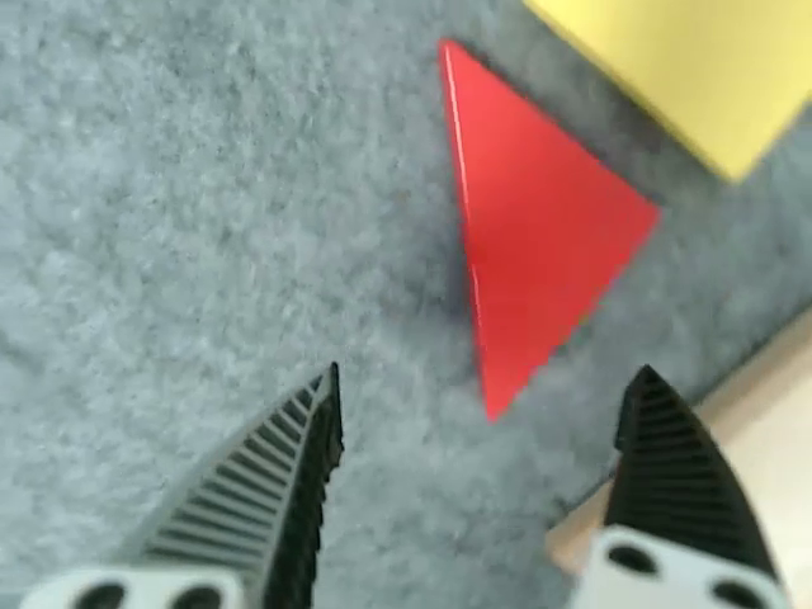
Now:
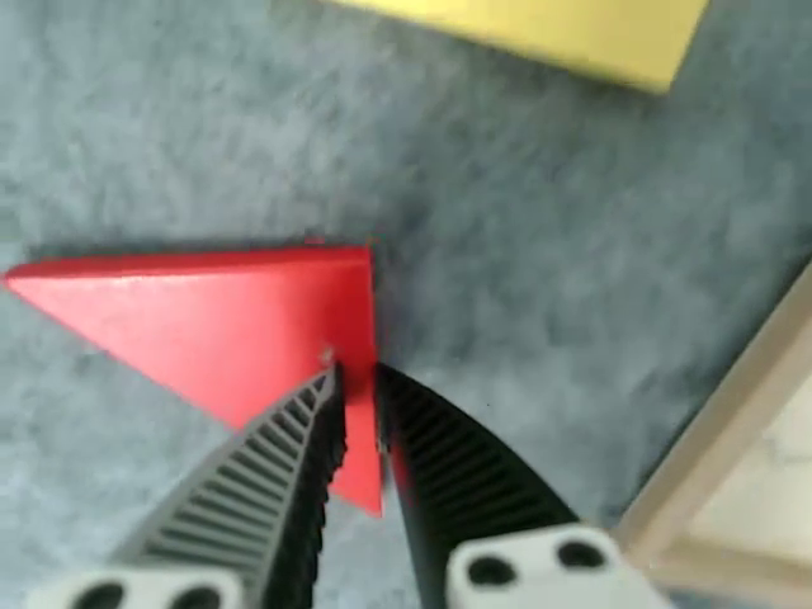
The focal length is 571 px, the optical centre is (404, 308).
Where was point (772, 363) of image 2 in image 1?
[726, 410]
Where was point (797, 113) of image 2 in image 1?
[796, 233]
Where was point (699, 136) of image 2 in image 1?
[734, 224]
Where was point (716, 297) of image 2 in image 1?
[702, 349]
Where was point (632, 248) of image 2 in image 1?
[663, 289]
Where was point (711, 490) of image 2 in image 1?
hidden
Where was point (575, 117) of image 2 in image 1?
[664, 178]
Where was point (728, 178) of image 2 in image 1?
[741, 262]
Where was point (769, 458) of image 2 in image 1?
hidden
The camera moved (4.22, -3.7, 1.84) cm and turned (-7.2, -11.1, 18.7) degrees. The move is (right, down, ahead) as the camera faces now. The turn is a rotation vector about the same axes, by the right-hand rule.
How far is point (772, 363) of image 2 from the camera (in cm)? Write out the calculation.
In image 1: (726, 410)
Lens distortion: small
Corrected for the turn = (726, 410) rotated by (7.2, 11.1, -18.7) degrees = (896, 204)
Parallax in y = 204 − 363 = -159 px
Pixels from centre = 204 − 308 = -104 px
Depth = (focal length × move down − pixels from centre × move ahead) / parallax = (571 × (-3.7) − (-104) × 1.84) / (-159) = (-2112.7 − (-191.36)) / (-159) = -1921.34 / (-159) = 12.1 cm
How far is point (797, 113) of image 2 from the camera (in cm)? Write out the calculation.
In image 1: (796, 233)
Lens distortion: small
Corrected for the turn = (796, 233) rotated by (7.2, 11.1, -18.7) degrees = (936, -32)
Parallax in y = -32 − 113 = -145 px
Pixels from centre = -32 − 308 = -340 px
Depth = (focal length × move down − pixels from centre × move ahead) / parallax = (571 × (-3.7) − (-340) × 1.84) / (-145) = (-2112.7 − (-625.6)) / (-145) = -1487.1 / (-145) = 10.3 cm
